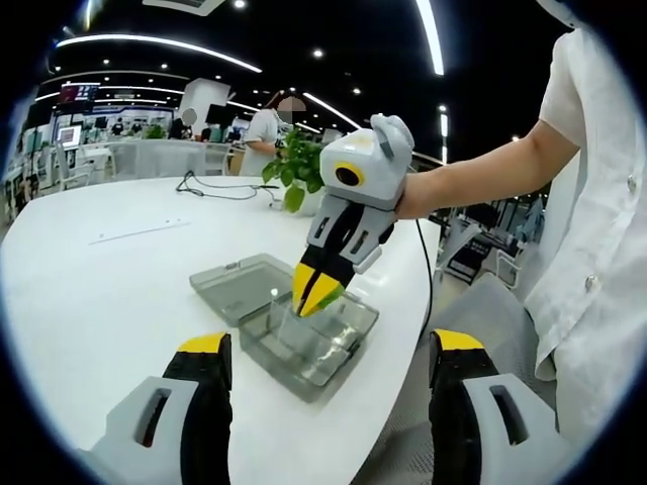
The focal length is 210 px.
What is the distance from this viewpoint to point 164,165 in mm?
840

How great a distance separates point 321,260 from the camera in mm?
205

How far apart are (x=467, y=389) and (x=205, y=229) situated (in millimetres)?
550

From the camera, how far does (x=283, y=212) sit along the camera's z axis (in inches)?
29.76

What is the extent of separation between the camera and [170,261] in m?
0.314

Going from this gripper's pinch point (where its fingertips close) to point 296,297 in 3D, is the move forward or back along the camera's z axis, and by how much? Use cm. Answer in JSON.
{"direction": "forward", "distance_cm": 7.9}

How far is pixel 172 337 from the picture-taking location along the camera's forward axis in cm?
18.8

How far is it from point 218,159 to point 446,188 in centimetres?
311.3

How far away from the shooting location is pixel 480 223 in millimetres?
2859

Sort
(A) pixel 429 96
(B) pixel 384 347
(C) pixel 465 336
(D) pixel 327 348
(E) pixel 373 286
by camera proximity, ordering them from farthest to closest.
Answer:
(A) pixel 429 96
(E) pixel 373 286
(B) pixel 384 347
(D) pixel 327 348
(C) pixel 465 336

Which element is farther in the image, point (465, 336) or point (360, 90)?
point (360, 90)

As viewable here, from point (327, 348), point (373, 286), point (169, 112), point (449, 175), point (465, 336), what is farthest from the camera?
point (169, 112)

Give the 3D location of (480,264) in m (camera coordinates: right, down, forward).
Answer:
(2.188, 0.322, 2.482)

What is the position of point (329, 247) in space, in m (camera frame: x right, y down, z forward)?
(0.001, 0.005, 0.213)

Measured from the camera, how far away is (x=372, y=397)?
0.200 metres

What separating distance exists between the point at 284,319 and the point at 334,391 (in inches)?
4.82

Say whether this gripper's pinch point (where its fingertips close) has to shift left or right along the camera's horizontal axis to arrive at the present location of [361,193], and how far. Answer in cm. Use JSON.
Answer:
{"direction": "right", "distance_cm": 2.8}

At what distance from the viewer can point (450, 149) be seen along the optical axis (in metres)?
4.504

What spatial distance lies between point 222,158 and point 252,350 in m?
3.114

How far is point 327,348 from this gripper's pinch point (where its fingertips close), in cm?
17.0

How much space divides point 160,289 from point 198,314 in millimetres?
85

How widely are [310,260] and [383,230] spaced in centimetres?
7.6

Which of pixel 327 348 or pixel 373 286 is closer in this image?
pixel 327 348

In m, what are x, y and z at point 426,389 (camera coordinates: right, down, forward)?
(0.135, 0.204, 0.219)

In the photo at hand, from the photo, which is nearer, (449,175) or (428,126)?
(449,175)

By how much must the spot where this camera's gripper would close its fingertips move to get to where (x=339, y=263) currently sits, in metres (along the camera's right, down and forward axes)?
(0.007, -0.039, 0.080)

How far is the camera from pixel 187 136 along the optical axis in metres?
2.771
